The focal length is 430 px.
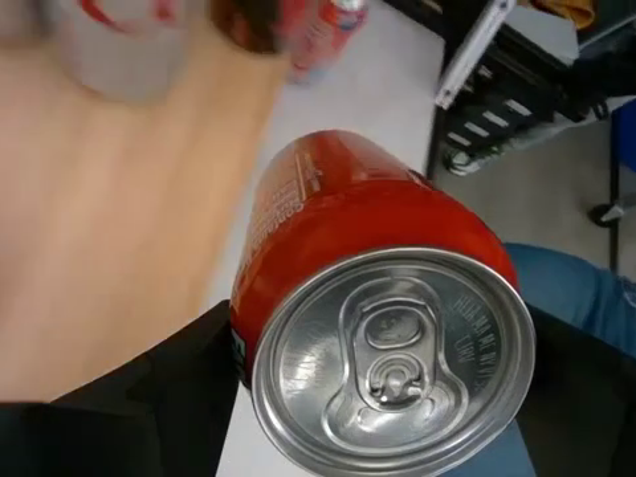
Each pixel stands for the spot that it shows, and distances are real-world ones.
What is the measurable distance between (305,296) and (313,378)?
1.7 centimetres

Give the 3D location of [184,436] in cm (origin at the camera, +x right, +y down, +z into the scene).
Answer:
(-2.2, 3.2, 6.9)

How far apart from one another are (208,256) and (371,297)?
20.1 cm

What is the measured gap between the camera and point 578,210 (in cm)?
208.4

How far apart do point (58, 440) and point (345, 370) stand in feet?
0.161

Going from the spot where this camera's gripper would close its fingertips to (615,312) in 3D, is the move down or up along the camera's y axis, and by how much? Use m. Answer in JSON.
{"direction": "down", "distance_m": 0.098}

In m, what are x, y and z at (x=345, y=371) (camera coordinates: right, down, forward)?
(0.005, 0.025, 0.080)

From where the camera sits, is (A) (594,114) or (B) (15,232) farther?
(A) (594,114)

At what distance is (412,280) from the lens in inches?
3.02

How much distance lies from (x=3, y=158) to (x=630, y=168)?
2.777 metres

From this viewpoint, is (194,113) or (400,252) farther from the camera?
(194,113)

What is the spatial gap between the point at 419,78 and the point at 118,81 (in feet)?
1.427

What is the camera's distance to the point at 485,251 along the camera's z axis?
0.257 feet

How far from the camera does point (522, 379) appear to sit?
8.2cm

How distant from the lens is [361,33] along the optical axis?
545 mm

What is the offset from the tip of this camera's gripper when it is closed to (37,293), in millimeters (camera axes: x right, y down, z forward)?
(-156, 8, 112)

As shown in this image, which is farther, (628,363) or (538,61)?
(538,61)

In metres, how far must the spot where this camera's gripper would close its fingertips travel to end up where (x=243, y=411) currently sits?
0.331

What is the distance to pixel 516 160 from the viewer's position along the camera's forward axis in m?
1.967

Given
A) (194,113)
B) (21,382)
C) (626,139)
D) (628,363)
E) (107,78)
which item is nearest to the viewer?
(628,363)

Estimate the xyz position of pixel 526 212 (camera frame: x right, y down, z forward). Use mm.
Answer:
(935, -116, 1916)

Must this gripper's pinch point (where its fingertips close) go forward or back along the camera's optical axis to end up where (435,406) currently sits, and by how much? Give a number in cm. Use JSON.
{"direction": "back", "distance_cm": 2.6}

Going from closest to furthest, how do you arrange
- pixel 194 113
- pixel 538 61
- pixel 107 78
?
1. pixel 107 78
2. pixel 194 113
3. pixel 538 61

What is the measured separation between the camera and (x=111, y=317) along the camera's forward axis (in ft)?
0.766

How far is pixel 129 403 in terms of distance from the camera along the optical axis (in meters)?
0.059

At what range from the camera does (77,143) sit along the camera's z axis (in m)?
0.241

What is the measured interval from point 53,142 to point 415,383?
0.240 m
